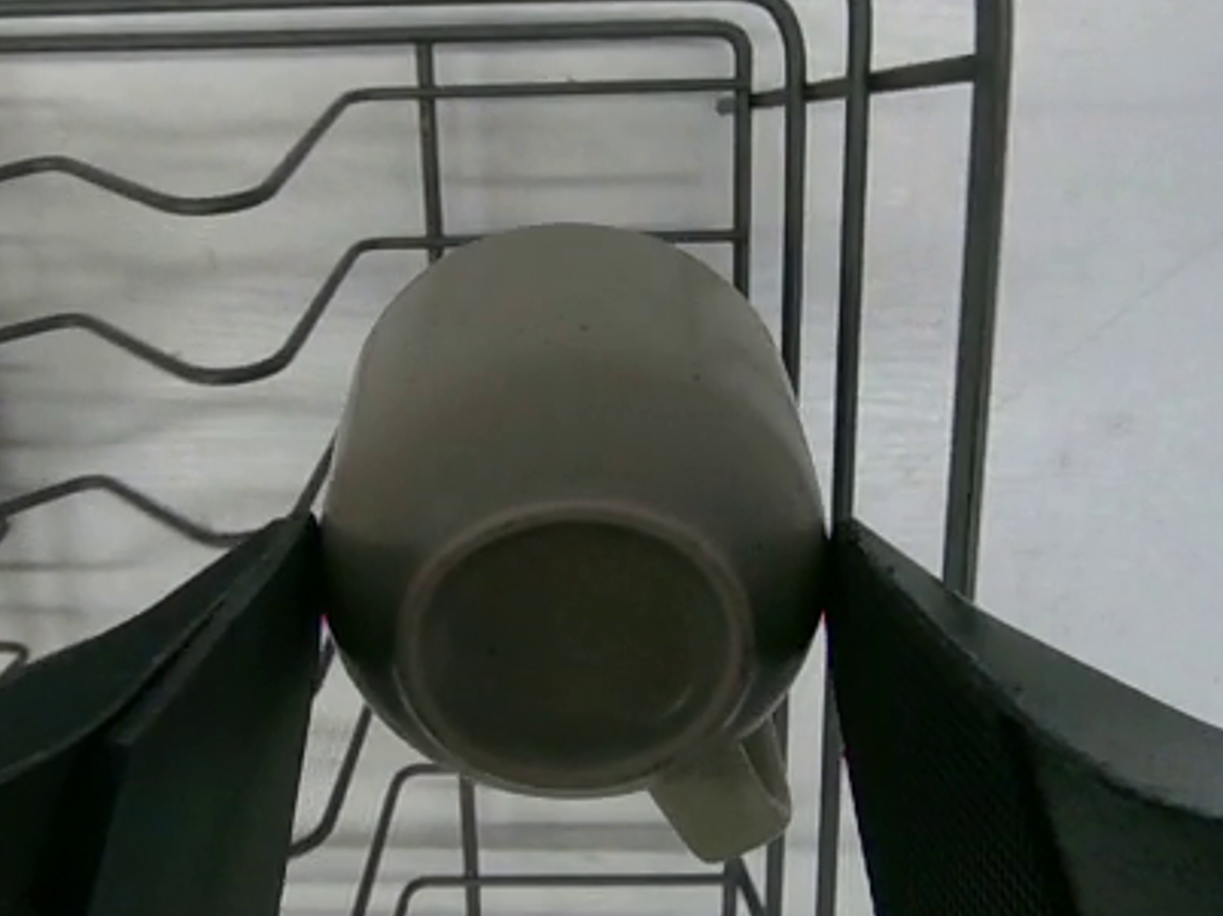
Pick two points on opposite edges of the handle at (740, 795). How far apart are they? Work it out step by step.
Physical span ≈ 1.6 cm
Opposite edges: (677, 829), (782, 774)
Apparent span = sqrt((782 - 677)^2 + (829 - 774)^2) = 119 px
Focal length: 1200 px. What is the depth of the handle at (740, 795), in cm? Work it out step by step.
Depth = focal length * physical span / apparent span = 1200 * 1.6 / 119 = 16.1 cm
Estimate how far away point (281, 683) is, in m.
0.124
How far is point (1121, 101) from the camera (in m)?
0.255
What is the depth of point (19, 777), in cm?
6.8
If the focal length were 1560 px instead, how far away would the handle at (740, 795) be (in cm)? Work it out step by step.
Depth = focal length * physical span / apparent span = 1560 * 1.6 / 119 = 21.0 cm
